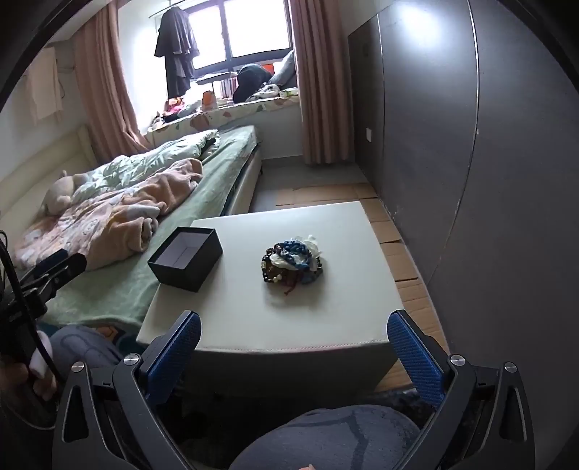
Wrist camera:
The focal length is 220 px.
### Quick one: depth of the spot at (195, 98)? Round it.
206 cm.

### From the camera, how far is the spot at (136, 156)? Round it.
112 cm.

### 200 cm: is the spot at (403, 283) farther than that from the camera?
Nope.

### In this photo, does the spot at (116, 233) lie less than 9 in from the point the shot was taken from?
Nope.

